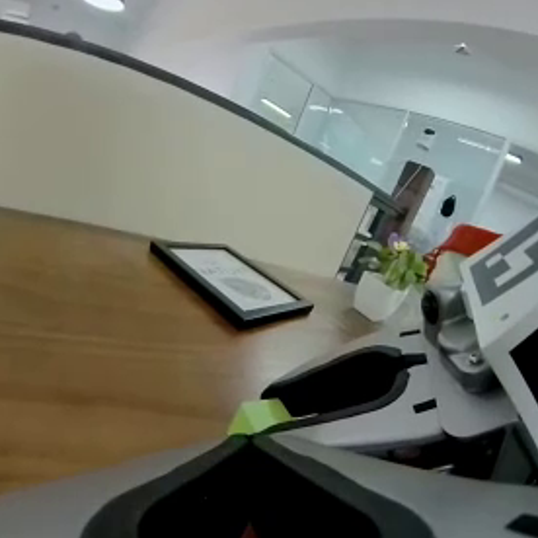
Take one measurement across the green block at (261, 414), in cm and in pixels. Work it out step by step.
True span ≈ 3.5 cm
Edges: (230, 422), (285, 408)
Span in the image = √((285 − 230)² + (422 − 408)²) = 57 px
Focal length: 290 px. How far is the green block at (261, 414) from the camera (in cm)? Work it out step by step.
Distance = focal length × true span / span in the image = 290 × 3.5 / 57 = 17.8 cm
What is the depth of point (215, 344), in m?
0.268
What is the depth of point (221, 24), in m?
2.653
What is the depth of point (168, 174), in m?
0.548
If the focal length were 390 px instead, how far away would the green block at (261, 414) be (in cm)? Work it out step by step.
Distance = focal length × true span / span in the image = 390 × 3.5 / 57 = 23.9 cm
